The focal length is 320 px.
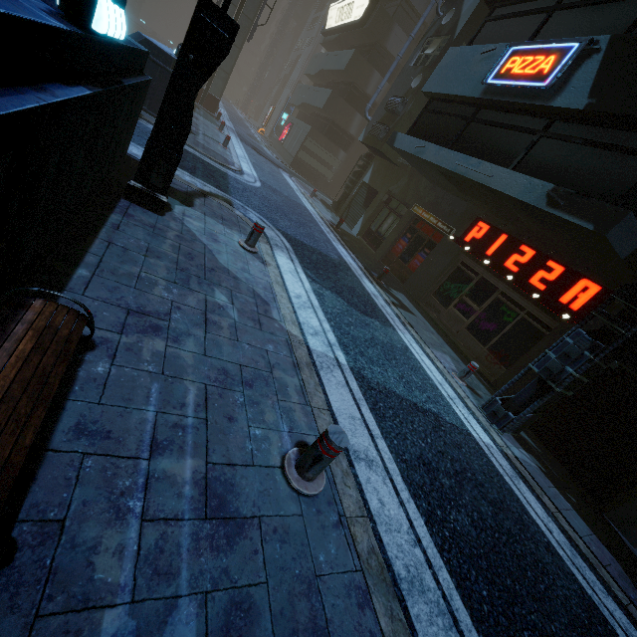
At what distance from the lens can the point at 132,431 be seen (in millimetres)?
2414

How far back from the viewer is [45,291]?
2281 millimetres

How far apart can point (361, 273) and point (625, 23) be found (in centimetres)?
832

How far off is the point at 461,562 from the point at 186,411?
3211 mm

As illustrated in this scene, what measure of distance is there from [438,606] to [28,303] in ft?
13.4

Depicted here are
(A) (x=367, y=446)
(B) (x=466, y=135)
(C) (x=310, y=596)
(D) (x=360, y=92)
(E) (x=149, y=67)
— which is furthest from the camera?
(D) (x=360, y=92)

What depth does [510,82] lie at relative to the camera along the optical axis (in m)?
8.30

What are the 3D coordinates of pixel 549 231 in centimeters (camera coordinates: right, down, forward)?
(572, -215, 787)

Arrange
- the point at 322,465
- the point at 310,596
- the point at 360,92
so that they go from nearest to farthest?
the point at 310,596, the point at 322,465, the point at 360,92

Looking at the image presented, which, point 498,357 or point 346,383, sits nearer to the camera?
point 346,383

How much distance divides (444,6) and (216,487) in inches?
842

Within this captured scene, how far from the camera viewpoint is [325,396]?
428cm

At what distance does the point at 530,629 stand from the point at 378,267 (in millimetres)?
12165

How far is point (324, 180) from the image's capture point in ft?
94.9

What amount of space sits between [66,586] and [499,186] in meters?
9.46

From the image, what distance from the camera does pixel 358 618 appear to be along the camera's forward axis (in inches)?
91.2

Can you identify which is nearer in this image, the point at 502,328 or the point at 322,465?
the point at 322,465

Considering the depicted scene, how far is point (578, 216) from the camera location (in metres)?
6.07

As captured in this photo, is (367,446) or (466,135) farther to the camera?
(466,135)

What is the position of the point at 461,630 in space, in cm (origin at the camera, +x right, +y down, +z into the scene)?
(122, 267, 272)

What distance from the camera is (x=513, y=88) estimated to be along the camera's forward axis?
327 inches

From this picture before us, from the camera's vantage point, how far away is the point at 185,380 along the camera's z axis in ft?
10.1

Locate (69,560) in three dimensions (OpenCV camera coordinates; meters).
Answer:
(-1.33, 1.29, 1.70)
